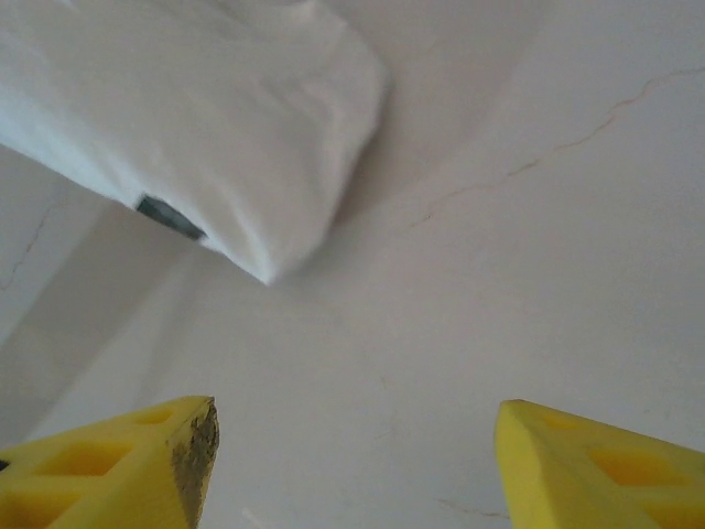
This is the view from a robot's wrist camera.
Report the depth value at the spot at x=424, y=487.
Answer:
approx. 208 millimetres
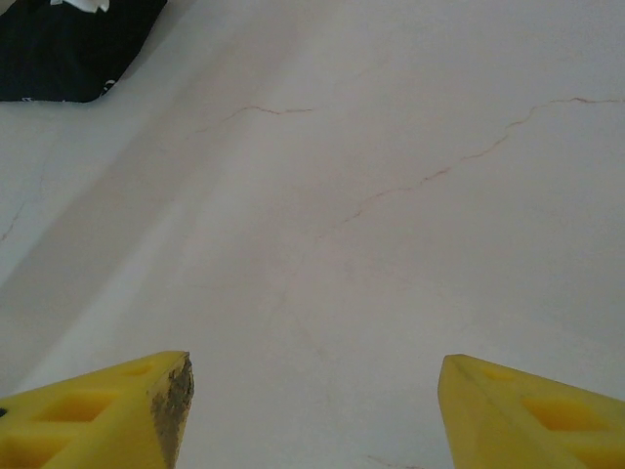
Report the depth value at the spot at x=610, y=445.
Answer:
approx. 58 millimetres
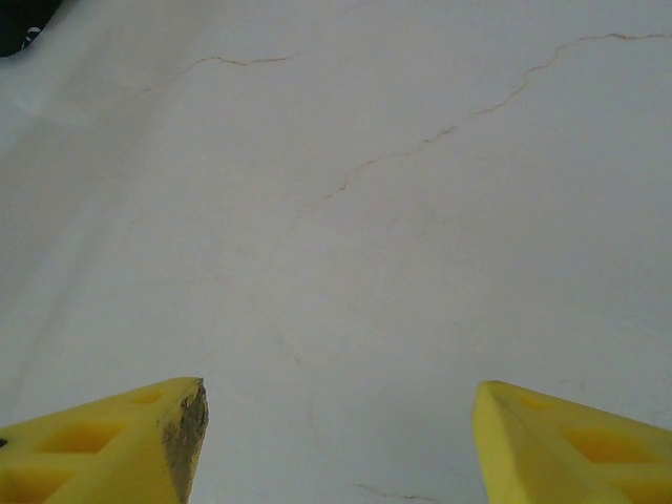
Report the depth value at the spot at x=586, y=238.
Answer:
approx. 186 millimetres
